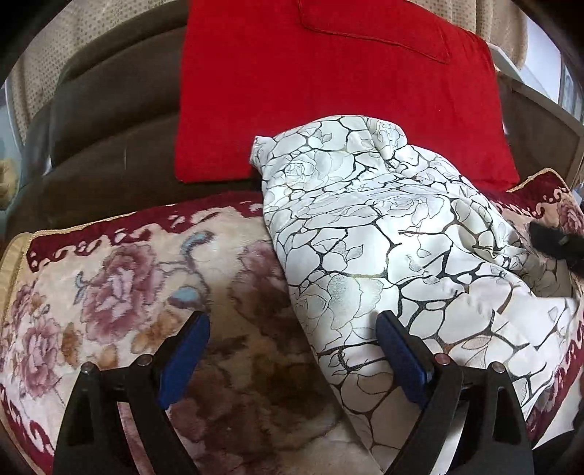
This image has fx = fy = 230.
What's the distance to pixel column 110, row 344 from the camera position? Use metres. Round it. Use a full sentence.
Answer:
The distance from the camera to pixel column 110, row 344 comes out to 0.14 meters.
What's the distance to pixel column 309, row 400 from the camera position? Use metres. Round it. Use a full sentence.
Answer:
The distance from the camera to pixel column 309, row 400 comes out to 0.12 meters.
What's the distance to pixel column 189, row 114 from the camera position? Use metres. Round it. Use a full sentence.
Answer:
The distance from the camera to pixel column 189, row 114 comes out to 0.32 meters.
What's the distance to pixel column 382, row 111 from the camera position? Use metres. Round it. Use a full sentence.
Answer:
The distance from the camera to pixel column 382, row 111 comes out to 0.37 meters.
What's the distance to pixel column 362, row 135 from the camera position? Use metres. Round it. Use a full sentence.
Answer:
The distance from the camera to pixel column 362, row 135 comes out to 0.22 meters.
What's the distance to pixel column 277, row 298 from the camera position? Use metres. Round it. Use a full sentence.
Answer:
The distance from the camera to pixel column 277, row 298 comes out to 0.18 meters.
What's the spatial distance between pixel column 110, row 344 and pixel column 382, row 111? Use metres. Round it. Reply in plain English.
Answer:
Straight-line distance, pixel column 110, row 344 to pixel column 382, row 111: 0.56 meters.
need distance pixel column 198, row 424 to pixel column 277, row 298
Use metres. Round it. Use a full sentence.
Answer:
Measured point to point, pixel column 198, row 424 and pixel column 277, row 298 are 0.12 meters apart.
